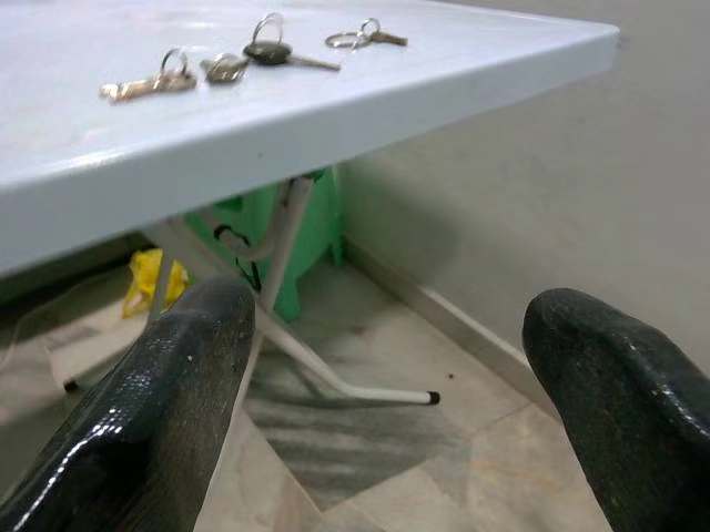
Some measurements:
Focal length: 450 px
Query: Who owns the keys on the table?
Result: I can't tell from the photo who owns them.
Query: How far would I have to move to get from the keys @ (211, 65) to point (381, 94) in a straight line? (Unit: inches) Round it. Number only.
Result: 5
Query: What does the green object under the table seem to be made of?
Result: Plastic
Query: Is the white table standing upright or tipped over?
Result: The table is standing upright.
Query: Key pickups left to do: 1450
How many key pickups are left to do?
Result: 1450 pickups
